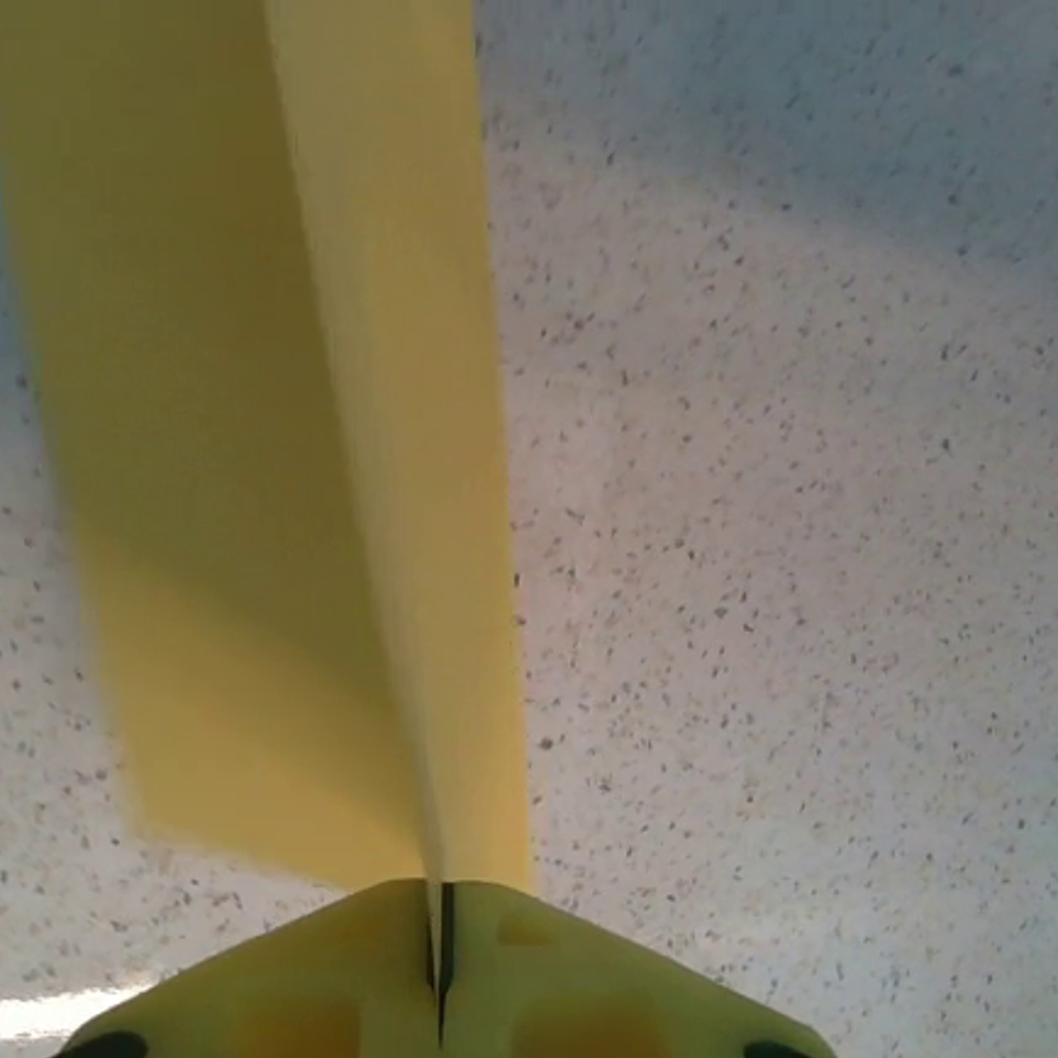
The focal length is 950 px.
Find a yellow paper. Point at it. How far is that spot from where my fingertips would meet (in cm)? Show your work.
Where the fingertips would meet: pixel (444, 932), depth ≈ 9.3 cm
Yellow paper: pixel (223, 403), depth ≈ 23.8 cm
Forward = object depth − fingertip depth = 23.8 − 9.3 = 14.5 cm
Right of the fingertips ≈ -5.4 cm
Down from the fingertips ≈ -7.9 cm
Total distance = √(forward² + right² + down²) = √(14.5² + (-5.4)² + (-7.9)²) = 17.4 cm
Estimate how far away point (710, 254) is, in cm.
28.9
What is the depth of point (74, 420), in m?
0.225
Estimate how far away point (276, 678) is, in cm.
24.6
